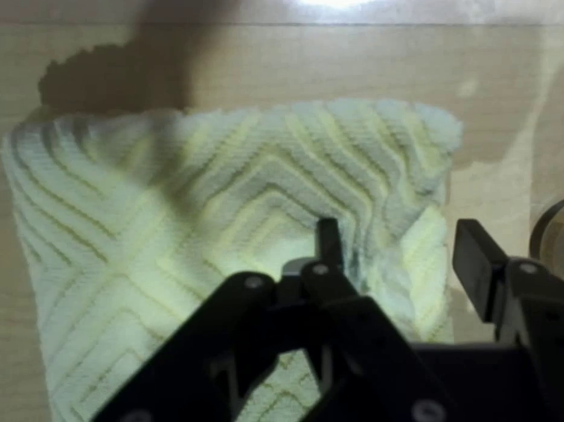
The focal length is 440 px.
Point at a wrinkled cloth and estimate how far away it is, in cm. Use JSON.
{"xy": [132, 246], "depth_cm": 15.7}
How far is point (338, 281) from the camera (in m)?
0.12
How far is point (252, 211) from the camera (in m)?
0.16
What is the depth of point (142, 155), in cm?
15.1
